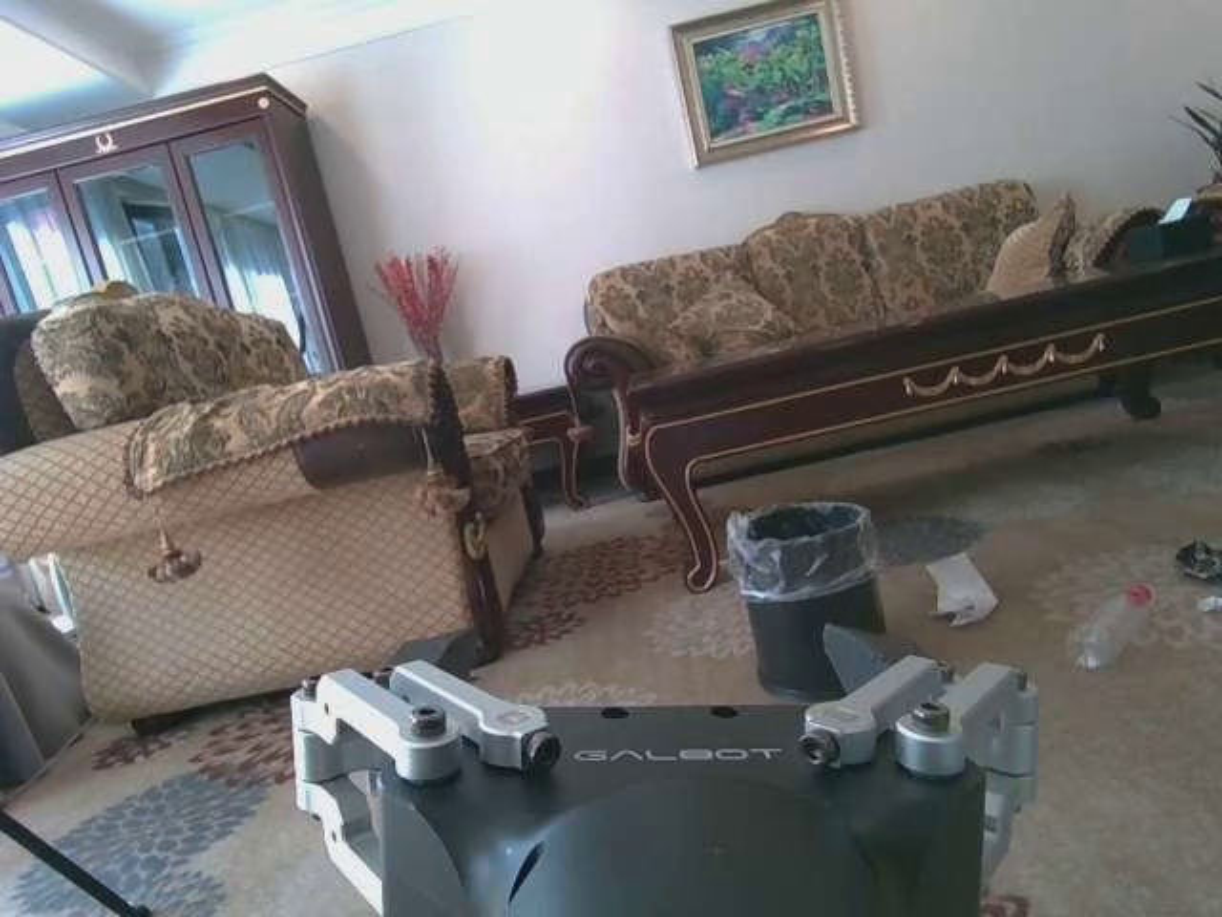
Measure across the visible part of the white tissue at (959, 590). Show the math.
Real size ≈ 11.4 cm
Edges: (949, 559), (970, 622)
Apparent size = √((970 - 949)² + (622 - 559)²) = 66 px
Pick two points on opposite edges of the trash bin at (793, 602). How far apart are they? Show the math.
Real size ≈ 19.8 cm
Edges: (746, 608), (877, 594)
Apparent size = √((877 - 746)² + (608 - 594)²) = 132 px
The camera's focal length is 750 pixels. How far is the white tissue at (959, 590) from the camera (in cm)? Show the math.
Distance = focal length · real size / apparent size = 750 · 11.4 / 66 = 129.5 cm
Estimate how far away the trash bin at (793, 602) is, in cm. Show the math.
Distance = focal length · real size / apparent size = 750 · 19.8 / 132 = 112.5 cm
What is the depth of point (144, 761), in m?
1.506
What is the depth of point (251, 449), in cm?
137.3
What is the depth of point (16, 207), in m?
3.229
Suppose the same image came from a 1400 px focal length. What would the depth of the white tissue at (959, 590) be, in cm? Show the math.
Distance = focal length · real size / apparent size = 1400 · 11.4 / 66 = 241.8 cm
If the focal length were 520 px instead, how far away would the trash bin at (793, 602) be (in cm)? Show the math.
Distance = focal length · real size / apparent size = 520 · 19.8 / 132 = 78.0 cm
